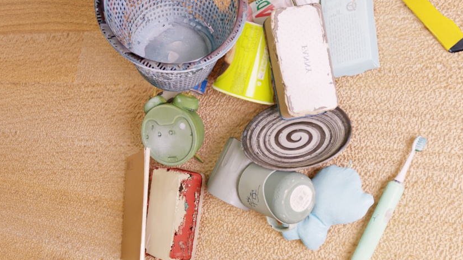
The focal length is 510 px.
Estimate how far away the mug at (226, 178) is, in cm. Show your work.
Edges: (232, 137), (233, 205)
True size ≈ 12.0 cm
Apparent size = √((233 − 232)² + (205 − 137)²) = 68 px
Depth = focal length × true size / apparent size = 510 × 12.0 / 68 = 90.0 cm
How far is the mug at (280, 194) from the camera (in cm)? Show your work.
Edges: (237, 185), (314, 203)
True size ≈ 12.5 cm
Apparent size = √((314 − 237)² + (203 − 185)²) = 79 px
Depth = focal length × true size / apparent size = 510 × 12.5 / 79 = 80.7 cm
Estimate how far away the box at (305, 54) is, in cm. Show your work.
Edges: (290, 6), (309, 114)
True size ≈ 17.2 cm
Apparent size = √((309 − 290)² + (114 − 6)²) = 110 px
Depth = focal length × true size / apparent size = 510 × 17.2 / 110 = 79.7 cm
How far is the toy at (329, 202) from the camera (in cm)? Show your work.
Edges: (281, 234), (360, 178)
True size ≈ 15.4 cm
Apparent size = √((360 − 281)² + (234 − 178)²) = 97 px
Depth = focal length × true size / apparent size = 510 × 15.4 / 97 = 81.0 cm
